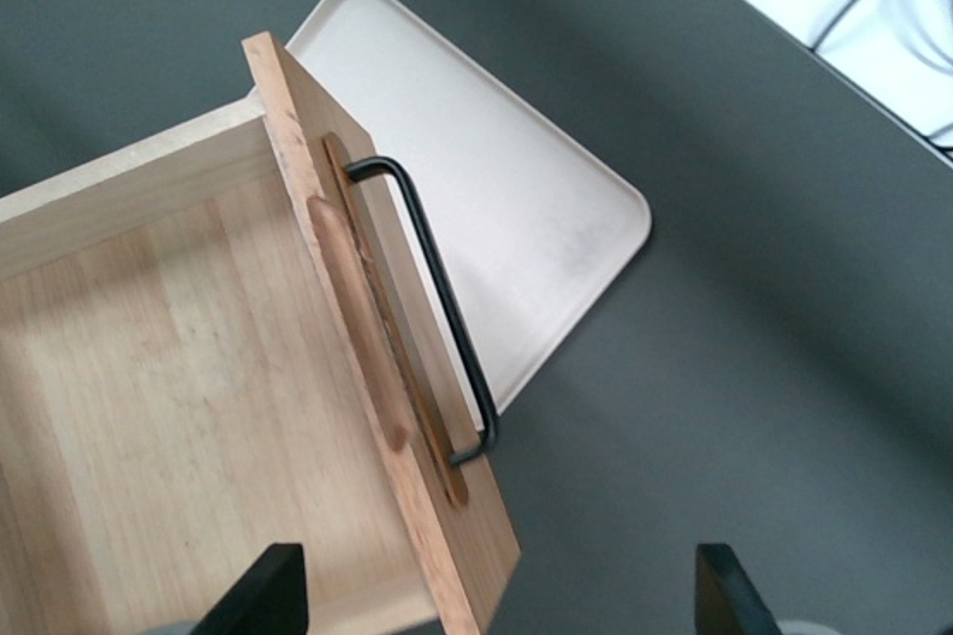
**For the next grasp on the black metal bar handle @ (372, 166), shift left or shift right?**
Left.

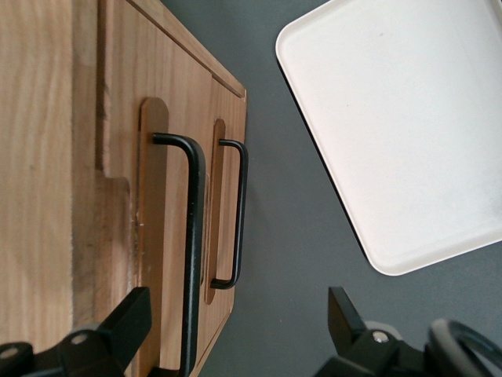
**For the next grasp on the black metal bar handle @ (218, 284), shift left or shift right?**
Left.

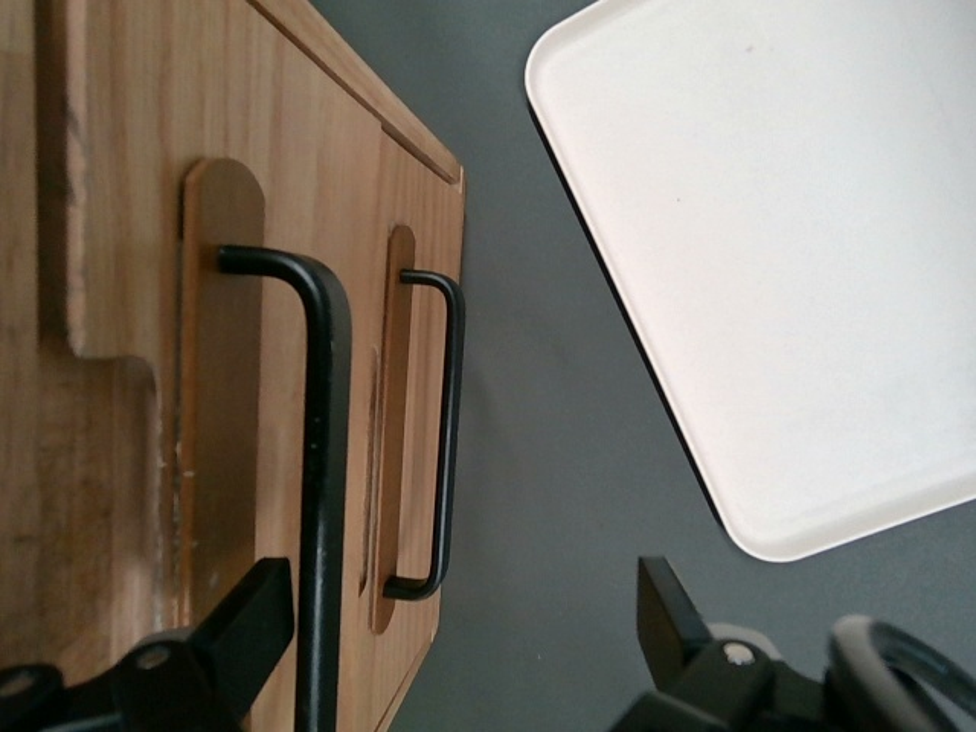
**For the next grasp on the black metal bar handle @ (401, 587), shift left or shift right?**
Left.

